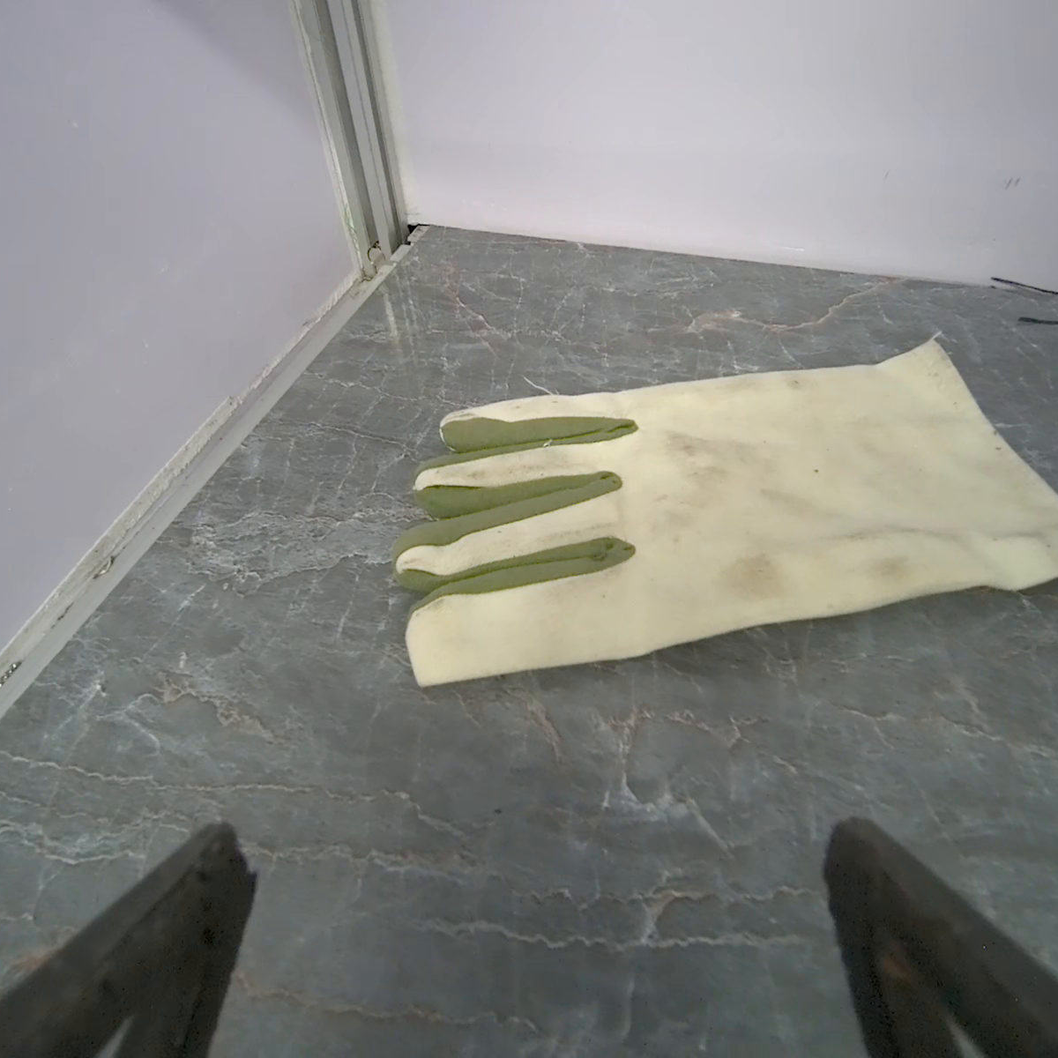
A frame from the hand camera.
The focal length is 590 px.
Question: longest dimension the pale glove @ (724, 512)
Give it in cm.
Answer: 26.5 cm

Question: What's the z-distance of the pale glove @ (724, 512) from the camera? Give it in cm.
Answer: 23.2 cm

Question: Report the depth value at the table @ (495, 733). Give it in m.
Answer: 0.186 m

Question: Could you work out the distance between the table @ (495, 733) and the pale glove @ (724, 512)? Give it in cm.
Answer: 11.9 cm

